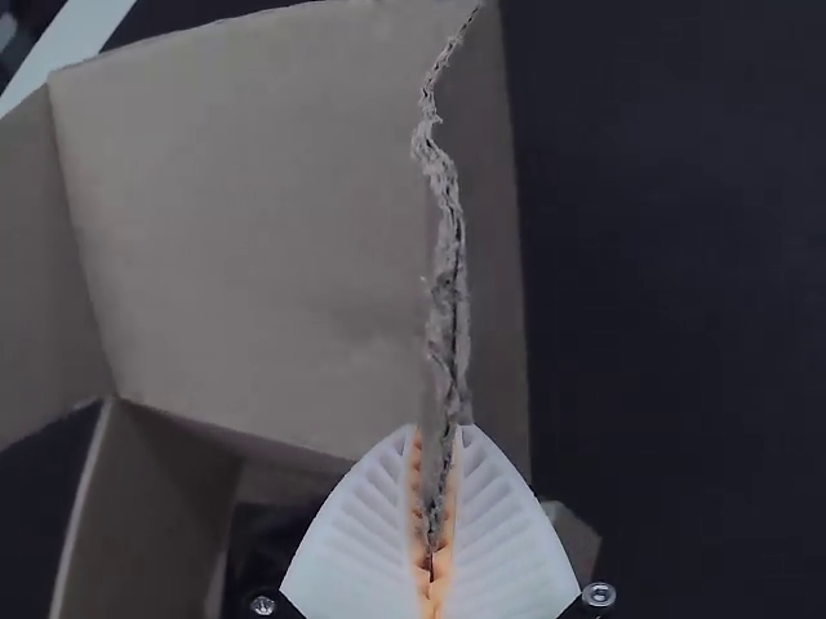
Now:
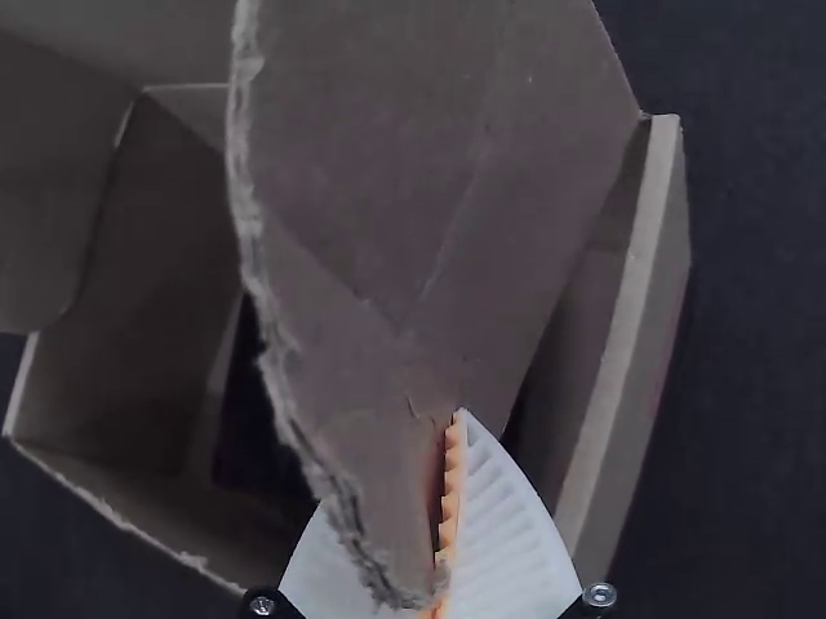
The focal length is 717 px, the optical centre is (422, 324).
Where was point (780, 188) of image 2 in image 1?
[692, 470]
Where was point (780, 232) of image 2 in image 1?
[685, 514]
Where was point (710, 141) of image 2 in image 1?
[630, 423]
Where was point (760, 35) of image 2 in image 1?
[698, 293]
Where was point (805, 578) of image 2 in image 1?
out of view
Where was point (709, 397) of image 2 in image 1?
out of view
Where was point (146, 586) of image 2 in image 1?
out of view
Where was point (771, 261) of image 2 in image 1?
[673, 542]
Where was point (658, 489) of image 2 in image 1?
out of view
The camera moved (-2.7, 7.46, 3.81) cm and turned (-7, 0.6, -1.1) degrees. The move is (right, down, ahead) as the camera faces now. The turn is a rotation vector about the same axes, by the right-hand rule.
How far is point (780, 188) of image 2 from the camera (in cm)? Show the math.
In image 1: (692, 470)
Lens distortion: too large to triangulate
Depth by eye ≈ 21.7 cm
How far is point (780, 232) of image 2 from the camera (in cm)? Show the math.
In image 1: (685, 514)
Lens distortion: too large to triangulate
Depth by eye ≈ 21.3 cm
